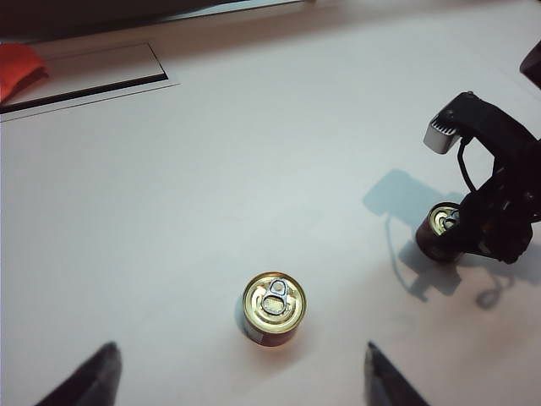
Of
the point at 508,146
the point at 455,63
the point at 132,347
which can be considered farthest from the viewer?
the point at 455,63

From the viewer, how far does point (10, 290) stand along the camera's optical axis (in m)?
0.347

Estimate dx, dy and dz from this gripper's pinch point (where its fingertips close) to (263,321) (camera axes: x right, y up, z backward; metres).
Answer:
(-0.003, -0.059, -0.221)

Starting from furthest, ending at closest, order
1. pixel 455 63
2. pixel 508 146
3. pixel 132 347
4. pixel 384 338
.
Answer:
pixel 455 63 > pixel 384 338 > pixel 132 347 > pixel 508 146

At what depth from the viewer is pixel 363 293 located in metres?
0.383

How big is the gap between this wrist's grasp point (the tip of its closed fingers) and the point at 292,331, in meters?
0.244

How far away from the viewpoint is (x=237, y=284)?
374 mm

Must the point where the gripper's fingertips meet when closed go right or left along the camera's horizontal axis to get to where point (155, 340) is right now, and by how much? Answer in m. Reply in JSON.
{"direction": "left", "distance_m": 0.097}

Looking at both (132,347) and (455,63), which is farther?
(455,63)

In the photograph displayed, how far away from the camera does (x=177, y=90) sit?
1.765 feet

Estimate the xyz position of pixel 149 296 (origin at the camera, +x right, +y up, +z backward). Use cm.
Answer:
(-11.9, -8.6, -35.7)

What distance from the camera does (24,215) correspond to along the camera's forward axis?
39.4 centimetres

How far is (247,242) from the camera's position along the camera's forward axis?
1.324 ft

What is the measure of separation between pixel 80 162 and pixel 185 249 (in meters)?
0.169

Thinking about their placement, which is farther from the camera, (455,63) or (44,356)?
(455,63)

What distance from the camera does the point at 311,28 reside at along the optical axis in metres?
0.676

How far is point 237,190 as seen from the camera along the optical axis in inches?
17.44

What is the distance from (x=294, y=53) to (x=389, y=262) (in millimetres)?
385

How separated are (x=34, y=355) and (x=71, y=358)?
30 mm

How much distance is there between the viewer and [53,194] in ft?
1.356

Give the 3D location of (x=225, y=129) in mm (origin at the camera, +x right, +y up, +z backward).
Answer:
(-69, 97, -501)

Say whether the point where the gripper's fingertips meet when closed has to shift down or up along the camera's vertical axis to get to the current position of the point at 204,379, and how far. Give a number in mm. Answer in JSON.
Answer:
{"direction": "down", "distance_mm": 108}

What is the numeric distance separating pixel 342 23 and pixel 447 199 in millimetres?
404

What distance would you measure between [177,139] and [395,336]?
33.5 centimetres

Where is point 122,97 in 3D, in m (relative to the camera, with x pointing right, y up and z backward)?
(-0.208, 0.142, -0.516)

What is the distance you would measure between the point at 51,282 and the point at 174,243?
0.114 metres

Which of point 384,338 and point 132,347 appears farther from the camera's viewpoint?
point 384,338
